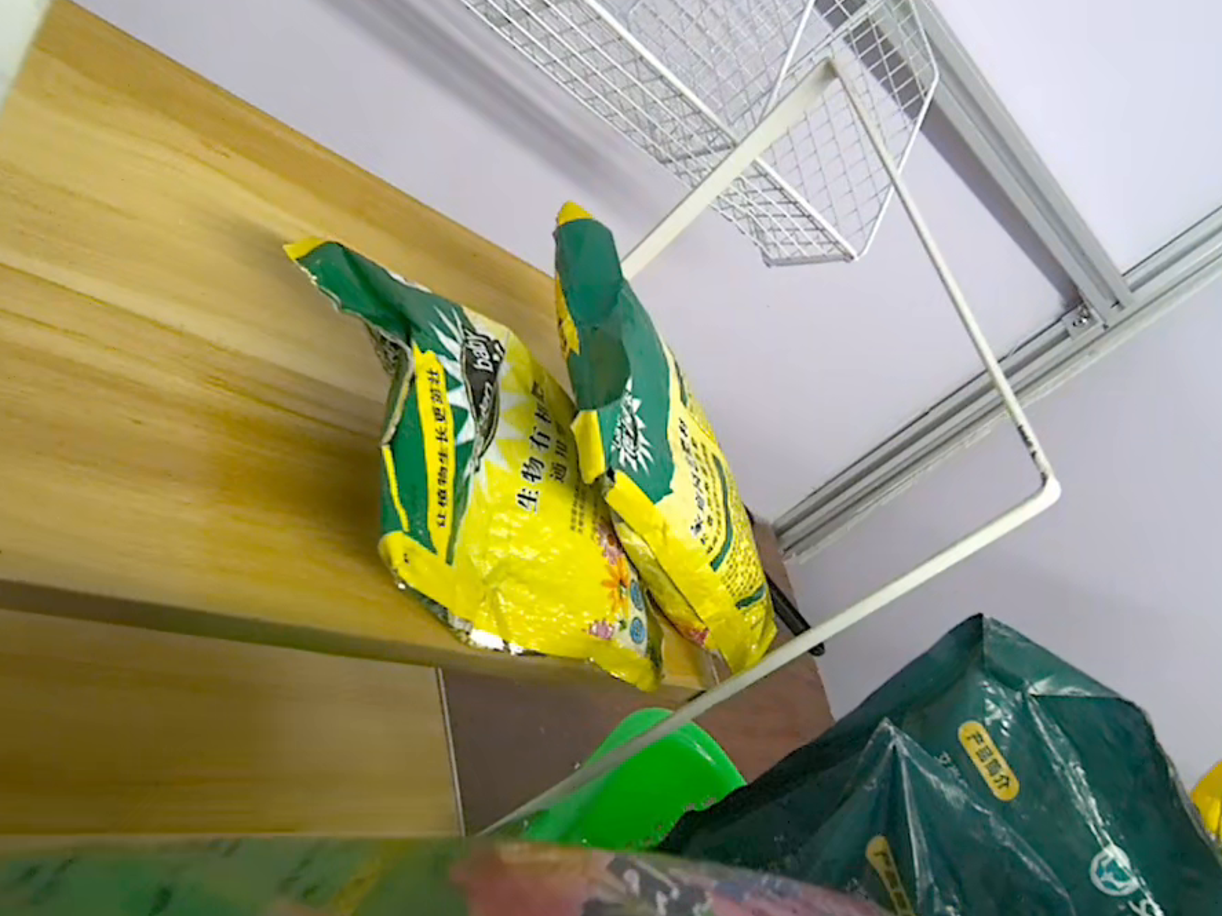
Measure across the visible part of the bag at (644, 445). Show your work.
Actual span ~ 15.6 cm
Edge pixels: (558, 281), (758, 660)
Apparent span = sqrt((758 - 558)**2 + (660 - 281)**2) = 429 px
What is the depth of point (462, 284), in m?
0.38
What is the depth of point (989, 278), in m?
0.82
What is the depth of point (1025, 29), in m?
0.62
